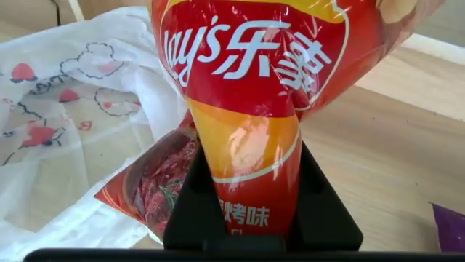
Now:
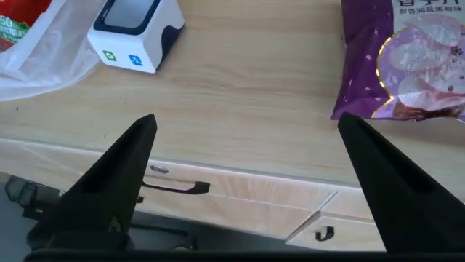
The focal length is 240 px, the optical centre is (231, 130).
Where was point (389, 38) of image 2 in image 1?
out of view
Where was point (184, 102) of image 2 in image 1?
out of view
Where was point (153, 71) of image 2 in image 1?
out of view
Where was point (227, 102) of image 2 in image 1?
out of view
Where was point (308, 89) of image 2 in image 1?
out of view
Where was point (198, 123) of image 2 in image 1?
out of view
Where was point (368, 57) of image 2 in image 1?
out of view
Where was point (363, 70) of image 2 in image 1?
out of view
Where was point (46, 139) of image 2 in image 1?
out of view
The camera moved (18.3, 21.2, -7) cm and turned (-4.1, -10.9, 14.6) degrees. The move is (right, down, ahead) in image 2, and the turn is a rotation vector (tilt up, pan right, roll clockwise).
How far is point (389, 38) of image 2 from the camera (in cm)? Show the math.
In image 1: out of view, so can't triangulate
Depth by eye: about 24.3 cm
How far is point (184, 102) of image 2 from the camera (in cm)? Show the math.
In image 1: out of view, so can't triangulate
Depth by eye: about 31.0 cm
